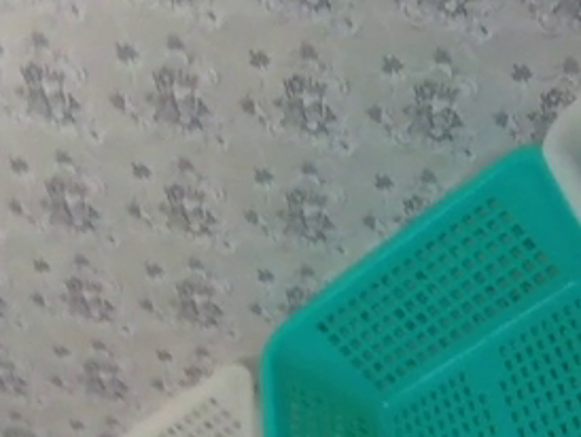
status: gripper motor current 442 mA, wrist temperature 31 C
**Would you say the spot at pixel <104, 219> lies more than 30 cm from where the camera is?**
yes

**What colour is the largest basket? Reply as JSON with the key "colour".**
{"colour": "teal"}

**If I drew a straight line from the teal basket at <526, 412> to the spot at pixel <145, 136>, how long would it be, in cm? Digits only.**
32.2

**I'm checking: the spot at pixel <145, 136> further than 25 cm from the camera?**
yes

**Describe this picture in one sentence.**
A teal plastic basket with a grid of holes sits on a pale surface with a grey-purple floral pattern, with parts of white objects visible beside it.

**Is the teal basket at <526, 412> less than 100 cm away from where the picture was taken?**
yes

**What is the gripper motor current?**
The gripper motor current is 442 mA.

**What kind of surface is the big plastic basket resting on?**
A floral-patterned surface

